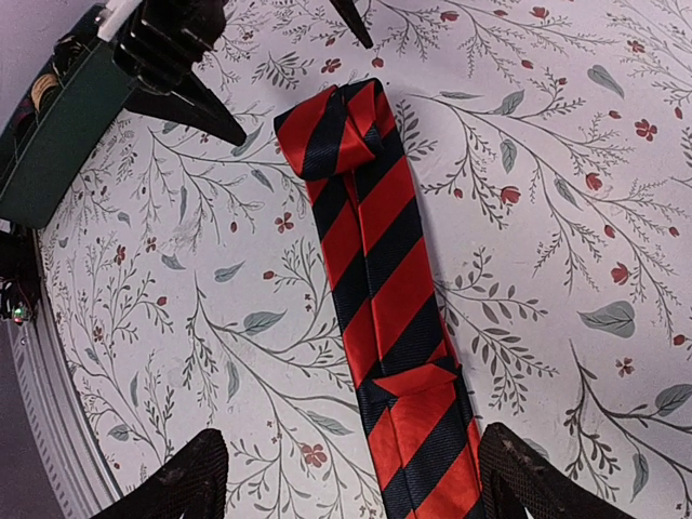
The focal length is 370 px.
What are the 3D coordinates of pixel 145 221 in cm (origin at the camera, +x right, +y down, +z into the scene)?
(-18.0, -3.2, 29.5)

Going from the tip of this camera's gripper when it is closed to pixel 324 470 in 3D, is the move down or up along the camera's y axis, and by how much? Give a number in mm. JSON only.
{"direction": "down", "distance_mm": 70}

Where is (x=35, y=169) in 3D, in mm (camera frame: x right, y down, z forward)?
(-371, -104, 320)

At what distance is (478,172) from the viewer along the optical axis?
0.204 metres

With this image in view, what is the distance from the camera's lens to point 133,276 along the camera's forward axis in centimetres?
28.2

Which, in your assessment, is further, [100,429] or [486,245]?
[100,429]

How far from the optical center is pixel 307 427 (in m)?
0.198

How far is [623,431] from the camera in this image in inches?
5.46

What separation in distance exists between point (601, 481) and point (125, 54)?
270 millimetres

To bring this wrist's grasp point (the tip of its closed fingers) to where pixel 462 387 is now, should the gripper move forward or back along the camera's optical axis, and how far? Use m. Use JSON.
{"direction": "forward", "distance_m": 0.079}

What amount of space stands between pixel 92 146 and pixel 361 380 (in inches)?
16.85

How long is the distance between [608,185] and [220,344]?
0.263 m

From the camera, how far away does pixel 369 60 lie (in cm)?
25.7

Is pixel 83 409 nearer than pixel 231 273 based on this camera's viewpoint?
No

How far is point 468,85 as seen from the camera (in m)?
0.222

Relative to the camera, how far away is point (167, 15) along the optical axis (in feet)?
0.265

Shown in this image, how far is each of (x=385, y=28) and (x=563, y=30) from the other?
143mm

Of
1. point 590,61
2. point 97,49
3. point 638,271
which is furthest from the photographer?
point 97,49

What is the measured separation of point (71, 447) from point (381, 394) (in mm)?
331

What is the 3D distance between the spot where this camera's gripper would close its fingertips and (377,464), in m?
0.100

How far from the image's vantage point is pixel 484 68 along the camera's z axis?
0.726ft

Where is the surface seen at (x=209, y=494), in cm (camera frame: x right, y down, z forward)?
(-3.7, 6.3, 7.9)

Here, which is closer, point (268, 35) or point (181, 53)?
point (181, 53)

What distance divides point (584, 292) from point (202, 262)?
0.815ft

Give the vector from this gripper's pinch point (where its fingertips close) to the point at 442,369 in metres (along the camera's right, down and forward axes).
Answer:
(0.045, 0.003, 0.077)

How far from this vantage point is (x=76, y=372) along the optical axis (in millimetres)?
284

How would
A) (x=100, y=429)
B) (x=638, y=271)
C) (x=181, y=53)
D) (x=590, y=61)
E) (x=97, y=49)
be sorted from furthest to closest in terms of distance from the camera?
(x=97, y=49)
(x=100, y=429)
(x=590, y=61)
(x=638, y=271)
(x=181, y=53)
